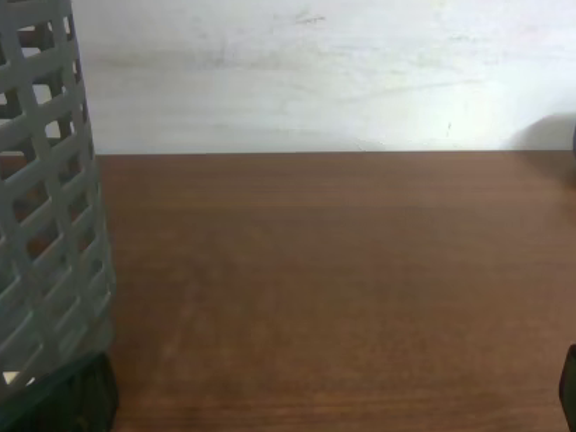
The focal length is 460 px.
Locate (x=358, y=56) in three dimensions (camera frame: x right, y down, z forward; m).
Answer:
(0.089, -0.201, 0.566)

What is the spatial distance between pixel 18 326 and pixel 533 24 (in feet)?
1.924

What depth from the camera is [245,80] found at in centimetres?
60.2

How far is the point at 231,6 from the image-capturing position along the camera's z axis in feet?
1.831

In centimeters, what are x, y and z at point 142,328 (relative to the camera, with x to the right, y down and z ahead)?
(-10.9, 8.5, 36.0)

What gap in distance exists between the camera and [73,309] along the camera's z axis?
10.88 inches

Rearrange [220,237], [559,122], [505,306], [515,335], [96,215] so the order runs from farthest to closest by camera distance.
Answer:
[559,122], [220,237], [505,306], [515,335], [96,215]

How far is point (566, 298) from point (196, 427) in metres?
0.290

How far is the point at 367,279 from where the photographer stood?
0.386 m

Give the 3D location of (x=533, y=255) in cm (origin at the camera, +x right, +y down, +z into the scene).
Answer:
(22.4, 3.7, 39.1)

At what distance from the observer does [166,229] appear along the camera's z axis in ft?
1.590

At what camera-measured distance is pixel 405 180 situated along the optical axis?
53.9cm

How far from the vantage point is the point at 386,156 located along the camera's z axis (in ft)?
1.967

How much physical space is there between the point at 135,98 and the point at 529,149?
0.541 m

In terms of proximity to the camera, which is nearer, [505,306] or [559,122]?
[505,306]

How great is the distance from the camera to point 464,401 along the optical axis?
27.4 cm

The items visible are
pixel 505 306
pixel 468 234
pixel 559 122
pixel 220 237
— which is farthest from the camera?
pixel 559 122

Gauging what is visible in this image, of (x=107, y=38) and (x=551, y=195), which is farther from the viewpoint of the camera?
(x=107, y=38)

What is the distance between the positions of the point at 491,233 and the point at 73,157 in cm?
35.9

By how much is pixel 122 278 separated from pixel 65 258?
15.9 centimetres

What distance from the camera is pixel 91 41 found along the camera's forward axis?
1.980 feet

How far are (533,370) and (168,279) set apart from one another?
0.296 metres

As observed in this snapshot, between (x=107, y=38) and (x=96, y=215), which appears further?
(x=107, y=38)
